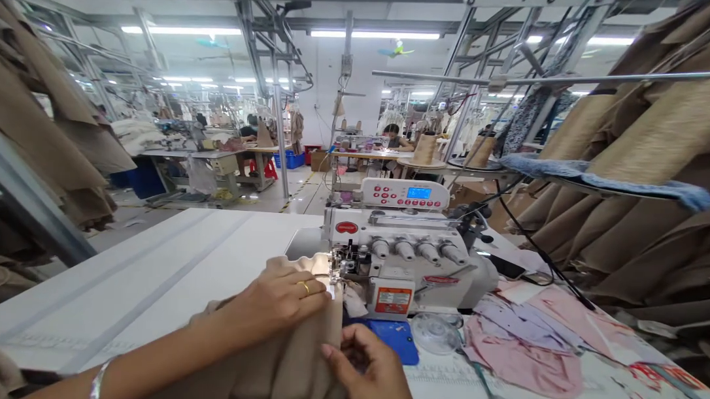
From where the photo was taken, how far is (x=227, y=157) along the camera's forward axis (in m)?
1.990

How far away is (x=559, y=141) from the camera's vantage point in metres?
0.422

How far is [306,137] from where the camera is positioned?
445.7 cm

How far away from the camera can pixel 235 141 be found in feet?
6.582

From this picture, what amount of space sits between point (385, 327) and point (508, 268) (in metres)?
0.826

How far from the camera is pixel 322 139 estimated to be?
413.7cm

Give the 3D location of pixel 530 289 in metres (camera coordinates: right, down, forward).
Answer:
(0.353, 0.241, 0.446)

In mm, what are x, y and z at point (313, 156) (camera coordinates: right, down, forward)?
(-904, -1224, 4317)

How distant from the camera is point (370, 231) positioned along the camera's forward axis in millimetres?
316

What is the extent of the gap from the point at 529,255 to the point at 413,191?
46.8 cm

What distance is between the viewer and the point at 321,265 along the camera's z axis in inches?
13.28

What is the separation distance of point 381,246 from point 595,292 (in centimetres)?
66.8

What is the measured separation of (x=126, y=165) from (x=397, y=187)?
3.504 ft

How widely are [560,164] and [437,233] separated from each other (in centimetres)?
27.8

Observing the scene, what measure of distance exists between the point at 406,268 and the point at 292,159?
4480 mm

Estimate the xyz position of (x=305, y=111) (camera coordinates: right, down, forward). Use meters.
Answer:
(-1.031, -2.423, 4.079)

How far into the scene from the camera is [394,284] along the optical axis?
1.064ft

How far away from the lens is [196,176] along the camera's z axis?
1.889 metres
